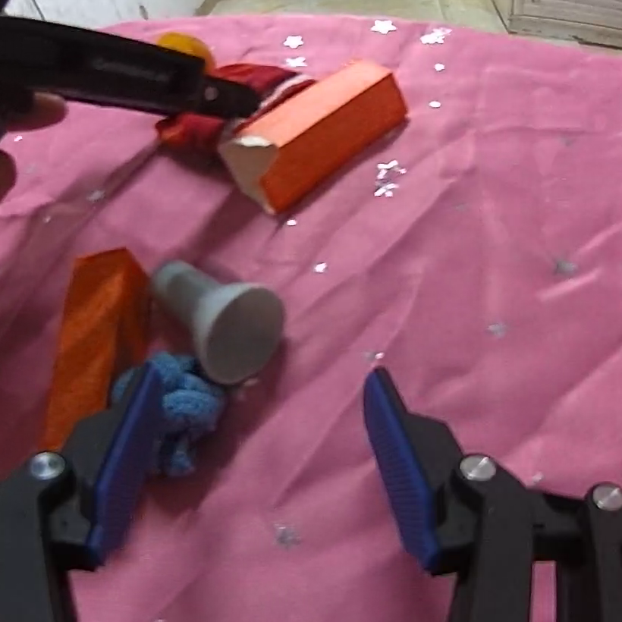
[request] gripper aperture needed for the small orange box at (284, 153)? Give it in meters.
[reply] 0.039 meters
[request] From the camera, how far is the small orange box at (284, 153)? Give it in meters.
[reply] 0.187 meters
